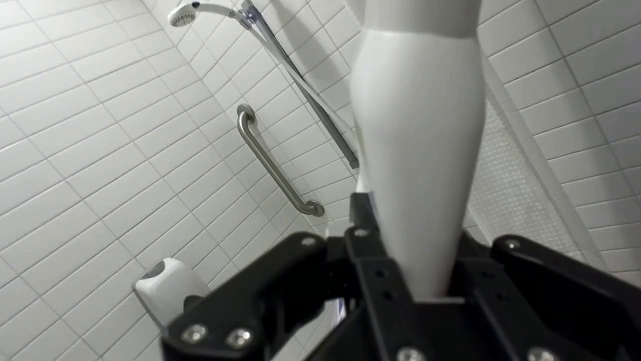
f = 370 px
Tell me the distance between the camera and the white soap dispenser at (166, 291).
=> 40.0 inches
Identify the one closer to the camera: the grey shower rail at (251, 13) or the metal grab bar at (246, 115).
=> the grey shower rail
